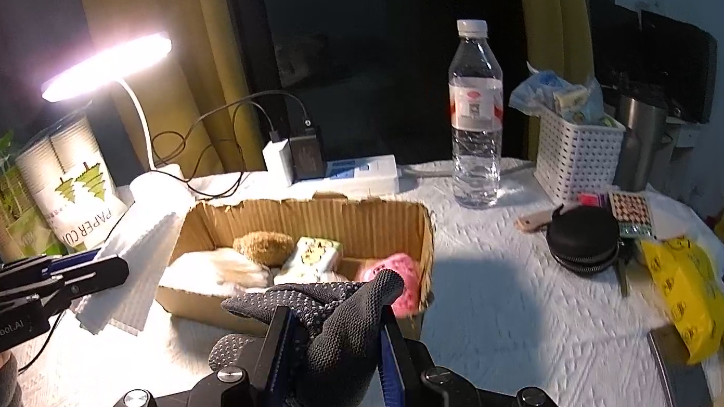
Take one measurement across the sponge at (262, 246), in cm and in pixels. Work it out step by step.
Actual span ≈ 3.1 cm
Edges: (258, 263), (267, 231)
Apparent span = √((267 - 258)² + (263 - 231)²) = 33 px
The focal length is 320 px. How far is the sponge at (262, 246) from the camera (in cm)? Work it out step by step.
Depth = focal length × actual span / apparent span = 320 × 3.1 / 33 = 30.1 cm
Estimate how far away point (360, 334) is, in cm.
10.9
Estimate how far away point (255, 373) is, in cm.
8.0
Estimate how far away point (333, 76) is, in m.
0.77
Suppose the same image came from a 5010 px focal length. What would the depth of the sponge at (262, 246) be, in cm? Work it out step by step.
Depth = focal length × actual span / apparent span = 5010 × 3.1 / 33 = 470.6 cm
